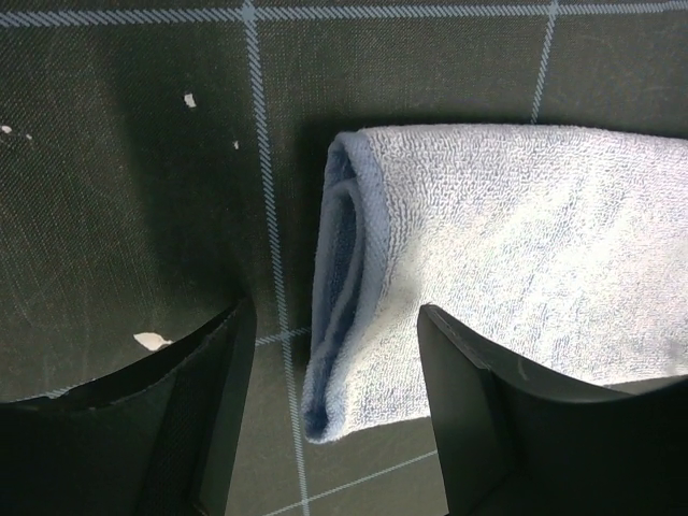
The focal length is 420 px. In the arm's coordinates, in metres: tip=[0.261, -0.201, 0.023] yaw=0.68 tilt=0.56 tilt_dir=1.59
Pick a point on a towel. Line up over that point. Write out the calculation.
Towel: pixel (543, 233)
Where the gripper would land: (335, 311)
Gap right in the image: about 0.085 m
Gap up in the image: about 0.020 m
Image right, in the arm's axes = (cos(yaw), sin(yaw)) = (cos(0.68), sin(0.68)) = (0.778, 0.629)
Image up, in the arm's axes = (-sin(yaw), cos(yaw)) = (-0.629, 0.778)
Move = gap right * image right + gap up * image up = 0.085 * (0.778, 0.629) + 0.020 * (-0.629, 0.778) = (0.054, 0.069) m
New position = tip + move = (0.261, -0.201) + (0.054, 0.069) = (0.315, -0.132) m
Length of the move = sqrt(0.054^2 + 0.069^2) = 0.088 m
Lined up before the move (within 0.02 m)? 0.088 >= 0.02, so no
